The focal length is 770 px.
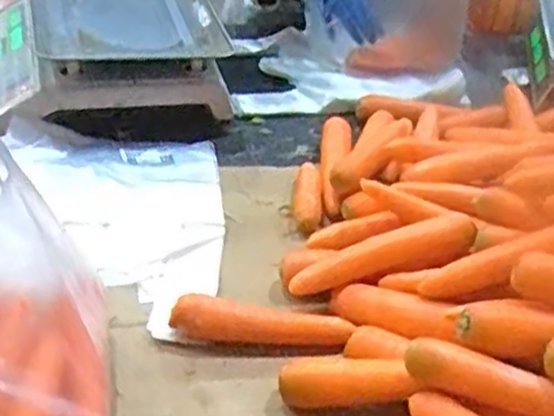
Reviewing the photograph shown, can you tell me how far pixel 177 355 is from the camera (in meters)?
0.669

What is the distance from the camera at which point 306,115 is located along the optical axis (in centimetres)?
103.9

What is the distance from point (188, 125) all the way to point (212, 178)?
0.115m

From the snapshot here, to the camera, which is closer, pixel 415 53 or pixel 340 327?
pixel 340 327

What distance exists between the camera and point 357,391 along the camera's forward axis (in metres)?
0.628

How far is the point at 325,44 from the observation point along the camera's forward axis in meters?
1.115

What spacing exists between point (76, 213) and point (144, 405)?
256mm

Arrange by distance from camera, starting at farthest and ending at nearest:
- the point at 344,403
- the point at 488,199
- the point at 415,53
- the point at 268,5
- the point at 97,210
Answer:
the point at 268,5, the point at 415,53, the point at 97,210, the point at 488,199, the point at 344,403

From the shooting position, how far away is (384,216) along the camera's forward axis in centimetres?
79.9

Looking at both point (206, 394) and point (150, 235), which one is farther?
point (150, 235)

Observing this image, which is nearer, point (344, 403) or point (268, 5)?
point (344, 403)

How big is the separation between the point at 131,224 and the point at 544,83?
0.607 meters

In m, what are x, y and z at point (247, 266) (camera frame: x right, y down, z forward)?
(-0.029, 0.058, 0.764)

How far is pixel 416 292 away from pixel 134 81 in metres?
0.442

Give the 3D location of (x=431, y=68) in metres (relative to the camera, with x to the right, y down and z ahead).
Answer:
(0.235, -0.212, 1.149)

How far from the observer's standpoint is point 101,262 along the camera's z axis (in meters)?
0.753

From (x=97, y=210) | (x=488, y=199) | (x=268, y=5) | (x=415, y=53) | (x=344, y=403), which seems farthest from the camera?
(x=268, y=5)

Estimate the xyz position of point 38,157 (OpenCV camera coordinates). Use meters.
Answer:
(-0.269, -0.058, 0.881)

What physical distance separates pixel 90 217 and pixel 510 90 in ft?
1.897

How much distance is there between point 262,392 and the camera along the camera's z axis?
25.29 inches

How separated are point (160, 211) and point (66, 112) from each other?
19.8 centimetres

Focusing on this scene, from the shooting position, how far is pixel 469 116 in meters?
1.007

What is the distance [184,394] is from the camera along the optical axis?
640 millimetres
